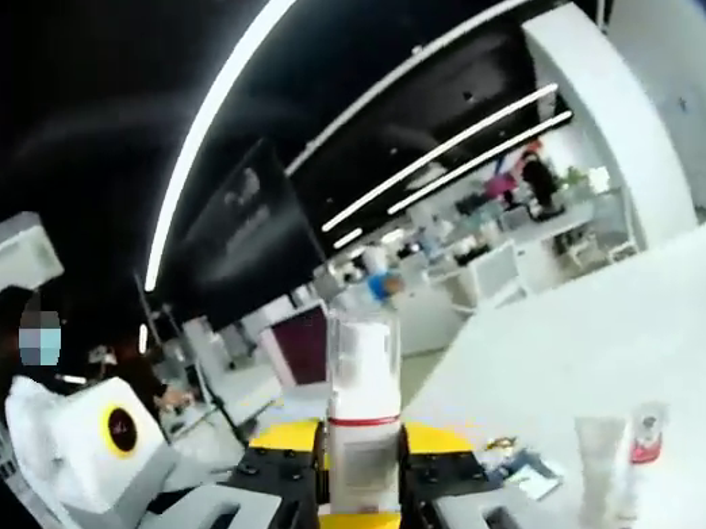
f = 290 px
- distance the small dark packet seen at (x=528, y=467) to the point at (x=445, y=161): 204.7 inches
- the point at (x=344, y=374) or the small dark packet seen at (x=528, y=467) nearer camera: the point at (x=344, y=374)
- sensor-to-point at (x=355, y=460) distance: 3.5 inches
- the point at (x=584, y=405) camera range: 13.4 inches
- measured depth of the point at (x=161, y=449): 4.1 inches
- distance from the point at (x=452, y=65) to the point at (x=344, y=374): 145.2 inches
- the point at (x=445, y=161) or the point at (x=452, y=65) in front: the point at (x=452, y=65)
- depth at the point at (x=137, y=177): 77.0 inches
